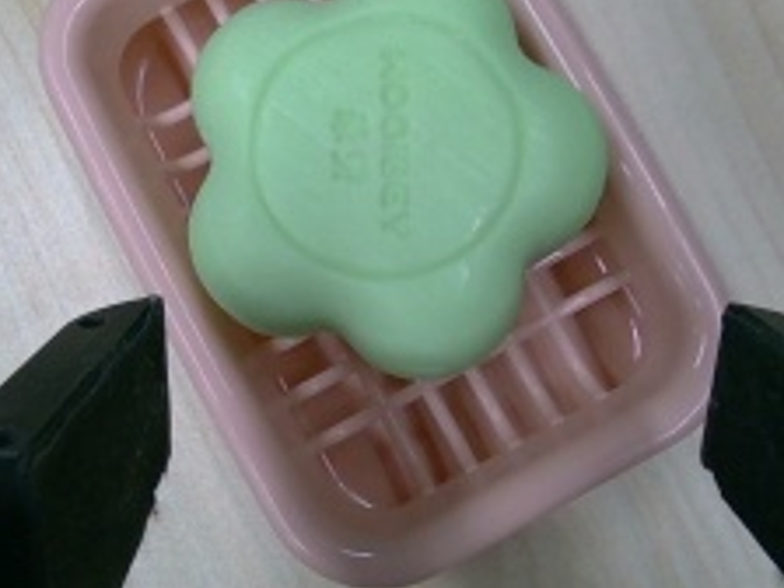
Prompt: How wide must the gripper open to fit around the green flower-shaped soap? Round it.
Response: 6 cm

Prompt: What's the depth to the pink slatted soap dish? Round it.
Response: 13 cm

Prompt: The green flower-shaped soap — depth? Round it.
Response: 11 cm

